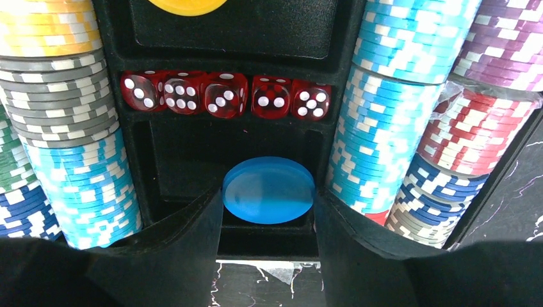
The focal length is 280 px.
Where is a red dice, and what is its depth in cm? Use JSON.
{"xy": [270, 107], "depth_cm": 12.8}
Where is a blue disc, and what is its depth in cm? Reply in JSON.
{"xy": [268, 183], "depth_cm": 14.2}
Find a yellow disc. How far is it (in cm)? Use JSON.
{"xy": [85, 47], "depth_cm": 10.3}
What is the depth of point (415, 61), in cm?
10.0
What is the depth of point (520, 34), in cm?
10.0
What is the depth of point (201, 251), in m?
0.100
